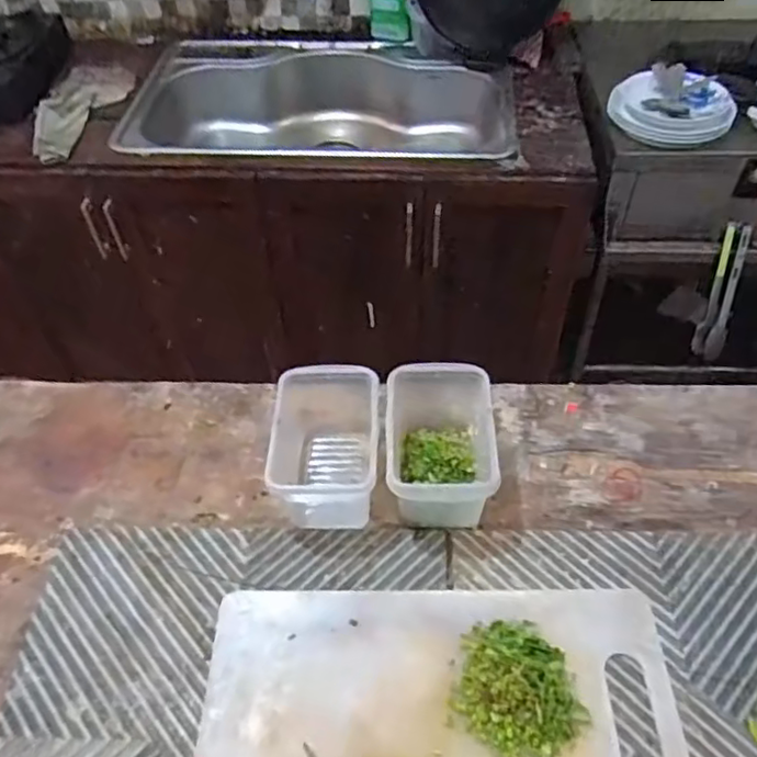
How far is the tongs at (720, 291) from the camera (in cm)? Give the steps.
Opposite edges: (743, 223), (702, 359)
Real size ≈ 28.5 cm
Size in pixels = √((743 - 702)² + (359 - 223)²) = 142 px
Focal length ≈ 680 px
Distance from the camera = focal length × real size / size in pixels = 680 × 28.5 / 142 = 136.5 cm
